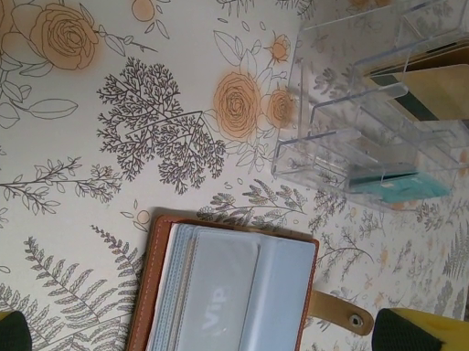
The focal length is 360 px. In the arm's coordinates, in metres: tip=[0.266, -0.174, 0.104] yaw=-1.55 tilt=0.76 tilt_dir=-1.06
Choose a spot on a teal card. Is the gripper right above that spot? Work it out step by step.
Teal card: at (399, 185)
Where the gripper would land: (72, 254)
Offset right in the image ≈ 0.262 m
Offset up in the image ≈ 0.017 m
Image right, in the arm's axes = (cos(yaw), sin(yaw)) = (cos(-1.55), sin(-1.55)) = (0.021, -1.000)
Image up, in the arm's axes = (-sin(yaw), cos(yaw)) = (1.000, 0.021)
Move = offset right · image right + offset up · image up = 0.262 · (0.021, -1.000) + 0.017 · (1.000, 0.021) = (0.023, -0.262) m
Target = tip + move = (0.266, -0.174) + (0.023, -0.262) = (0.289, -0.436) m
Distance to move = √(0.023² + (-0.262)²) = 0.263 m
Lined up (within 0.02 m)? 0.263 ≥ 0.02, so no
